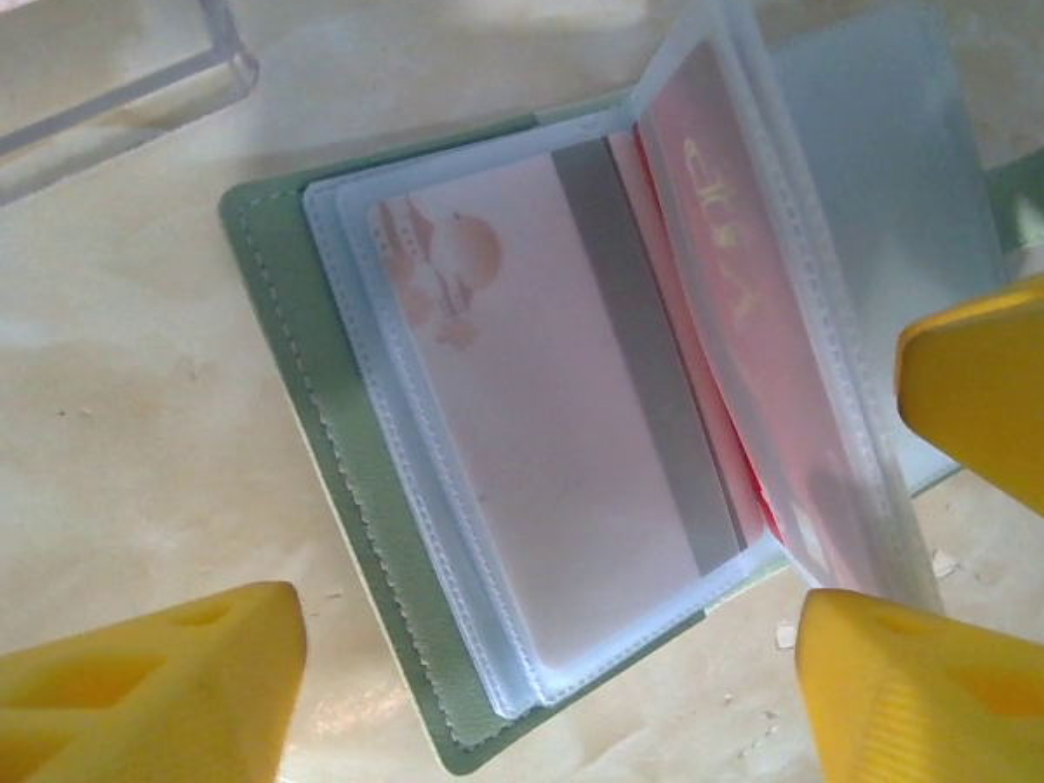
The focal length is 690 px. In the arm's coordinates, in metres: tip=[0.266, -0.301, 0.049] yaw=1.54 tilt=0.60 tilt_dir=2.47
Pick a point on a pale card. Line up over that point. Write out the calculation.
Pale card: at (522, 453)
Where the gripper would land: (497, 575)
Offset right in the image ≈ 0.004 m
Offset up in the image ≈ 0.020 m
Image right, in the arm's axes = (cos(yaw), sin(yaw)) = (cos(1.54), sin(1.54)) = (0.031, 1.000)
Image up, in the arm's axes = (-sin(yaw), cos(yaw)) = (-1.000, 0.031)
Move = offset right × image right + offset up × image up = 0.004 × (0.031, 1.000) + 0.020 × (-1.000, 0.031) = (-0.020, 0.005) m
Target = tip + move = (0.266, -0.301) + (-0.020, 0.005) = (0.246, -0.296) m
Length of the move = √((-0.020)² + 0.005²) = 0.021 m
Already lined up (within 0.02 m)? 0.021 ≥ 0.02, so no
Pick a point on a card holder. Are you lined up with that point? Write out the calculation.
Card holder: at (287, 298)
Where the gripper would land: (497, 575)
Offset right in the image ≈ -0.033 m
Offset up in the image ≈ 0.045 m
Image right, in the arm's axes = (cos(yaw), sin(yaw)) = (cos(1.54), sin(1.54)) = (0.031, 1.000)
Image up, in the arm's axes = (-sin(yaw), cos(yaw)) = (-1.000, 0.031)
Move = offset right × image right + offset up × image up = -0.033 × (0.031, 1.000) + 0.045 × (-1.000, 0.031) = (-0.046, -0.032) m
Target = tip + move = (0.266, -0.301) + (-0.046, -0.032) = (0.220, -0.333) m
Length of the move = √((-0.046)² + (-0.032)²) = 0.056 m
Lined up (within 0.02 m)? 0.056 ≥ 0.02, so no
